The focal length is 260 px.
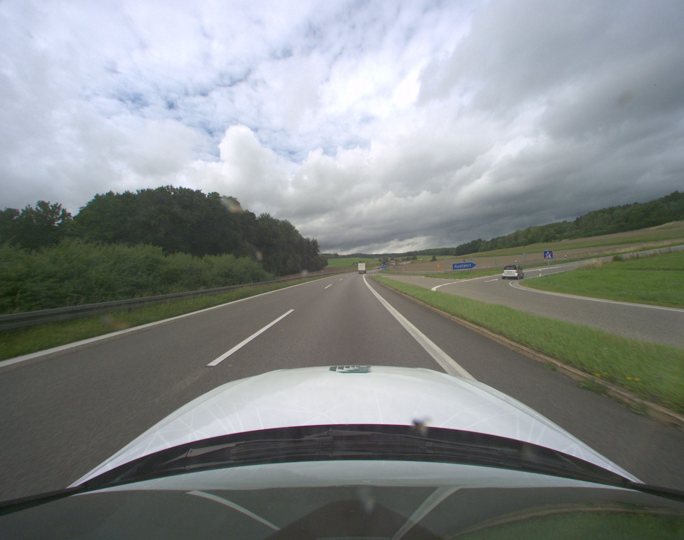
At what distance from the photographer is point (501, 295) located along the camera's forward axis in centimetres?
1337

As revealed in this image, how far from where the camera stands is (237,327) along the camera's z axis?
7123mm

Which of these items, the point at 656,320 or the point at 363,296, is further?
the point at 363,296

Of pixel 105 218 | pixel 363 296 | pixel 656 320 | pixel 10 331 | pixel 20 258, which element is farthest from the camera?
pixel 105 218

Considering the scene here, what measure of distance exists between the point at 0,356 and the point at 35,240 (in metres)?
92.4

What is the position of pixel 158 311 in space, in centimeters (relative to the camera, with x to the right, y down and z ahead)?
(-645, 146, 879)

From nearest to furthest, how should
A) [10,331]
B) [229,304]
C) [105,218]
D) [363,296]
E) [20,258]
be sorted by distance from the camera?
1. [10,331]
2. [20,258]
3. [229,304]
4. [363,296]
5. [105,218]

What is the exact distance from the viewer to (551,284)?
17.5 metres

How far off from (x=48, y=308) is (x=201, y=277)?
7.19m

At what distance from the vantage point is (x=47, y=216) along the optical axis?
64707 mm

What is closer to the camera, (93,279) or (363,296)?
(93,279)

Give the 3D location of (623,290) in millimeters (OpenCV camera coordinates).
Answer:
(14468, 1114, 13357)

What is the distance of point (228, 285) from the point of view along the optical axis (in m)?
16.8

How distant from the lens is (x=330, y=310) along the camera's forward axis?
9.85 m

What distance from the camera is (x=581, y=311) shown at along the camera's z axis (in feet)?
27.2

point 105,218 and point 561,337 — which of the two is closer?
point 561,337

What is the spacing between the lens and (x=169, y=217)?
6645 cm

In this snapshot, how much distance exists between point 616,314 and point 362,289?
14.7 metres

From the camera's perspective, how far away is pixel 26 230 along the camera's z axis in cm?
5800

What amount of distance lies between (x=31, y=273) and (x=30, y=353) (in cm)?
314

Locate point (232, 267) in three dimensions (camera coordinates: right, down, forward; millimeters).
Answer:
(-8125, -92, 18231)

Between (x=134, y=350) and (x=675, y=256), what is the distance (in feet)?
147

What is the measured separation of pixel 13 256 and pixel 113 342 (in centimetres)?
496
